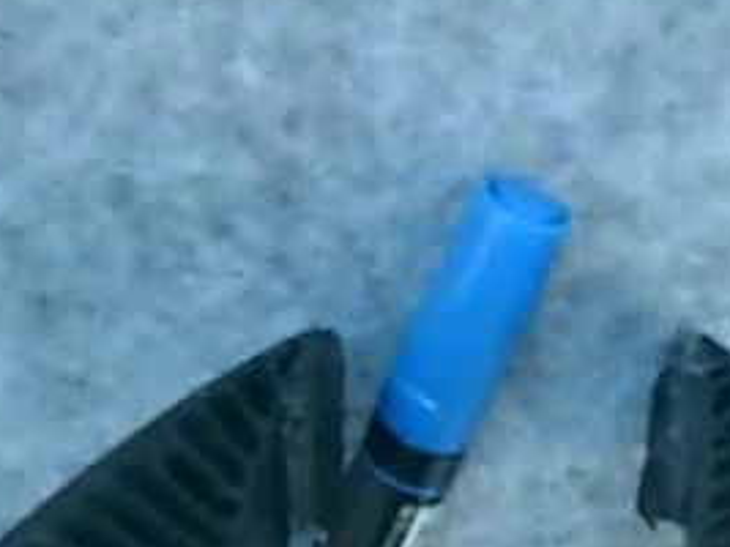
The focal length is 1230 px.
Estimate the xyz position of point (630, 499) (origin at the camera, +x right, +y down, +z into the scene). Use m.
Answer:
(0.027, 0.023, 0.127)

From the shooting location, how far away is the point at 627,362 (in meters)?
0.12

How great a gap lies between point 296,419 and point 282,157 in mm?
23

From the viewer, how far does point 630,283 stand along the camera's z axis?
0.12 m

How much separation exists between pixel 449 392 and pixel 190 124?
0.109 ft

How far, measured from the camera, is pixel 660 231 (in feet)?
0.37

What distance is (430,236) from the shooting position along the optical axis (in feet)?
0.37

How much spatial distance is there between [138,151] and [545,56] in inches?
1.46

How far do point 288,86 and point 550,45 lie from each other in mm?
23

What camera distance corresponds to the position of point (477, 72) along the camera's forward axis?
0.10m

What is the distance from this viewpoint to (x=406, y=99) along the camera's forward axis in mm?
106

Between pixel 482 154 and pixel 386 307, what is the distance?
0.02 m

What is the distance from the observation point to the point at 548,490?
0.13m

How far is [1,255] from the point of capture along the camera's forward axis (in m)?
0.12

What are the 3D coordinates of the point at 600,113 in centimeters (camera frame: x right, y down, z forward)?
(2.1, -1.4, 10.6)

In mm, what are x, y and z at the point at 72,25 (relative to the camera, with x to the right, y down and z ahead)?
(-25, -21, 105)

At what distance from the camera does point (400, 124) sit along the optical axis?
0.11 metres

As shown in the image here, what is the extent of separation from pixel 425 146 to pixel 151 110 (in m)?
0.02
